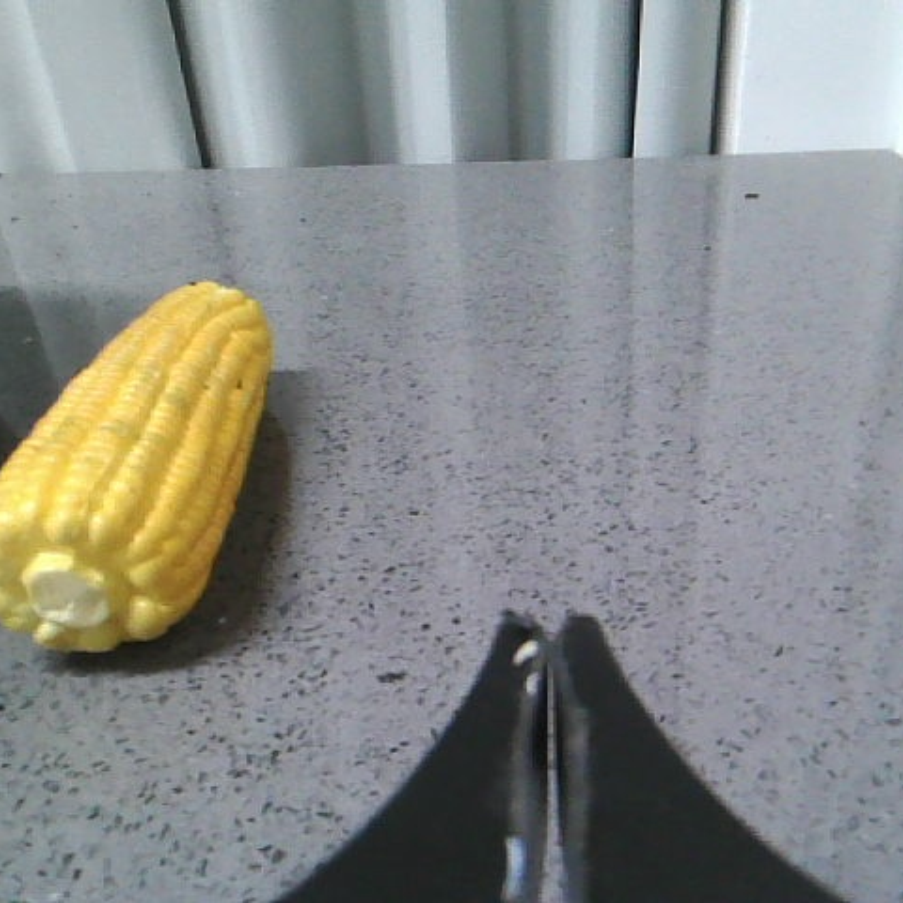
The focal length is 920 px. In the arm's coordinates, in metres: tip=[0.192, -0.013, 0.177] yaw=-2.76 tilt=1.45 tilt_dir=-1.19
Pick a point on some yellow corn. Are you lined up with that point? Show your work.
Yellow corn: pixel (100, 522)
Going straight down, the gripper lands: below the picture
Offset right in the picture ≈ -0.093 m
Offset up in the picture ≈ 0.075 m
Picture right, in the arm's axes = (cos(yaw), sin(yaw)) = (cos(-2.76), sin(-2.76)) = (-0.928, -0.372)
Picture up, in the arm's axes = (-sin(yaw), cos(yaw)) = (0.372, -0.928)
Move = offset right * picture right + offset up * picture up = -0.093 * (-0.928, -0.372) + 0.075 * (0.372, -0.928) = (0.114, -0.035) m
Target = tip + move = (0.192, -0.013) + (0.114, -0.035) = (0.306, -0.048) m
Distance to move = sqrt(0.114^2 + (-0.035)^2) = 0.119 m
Lined up (within 0.02 m)? 0.119 >= 0.02, so no
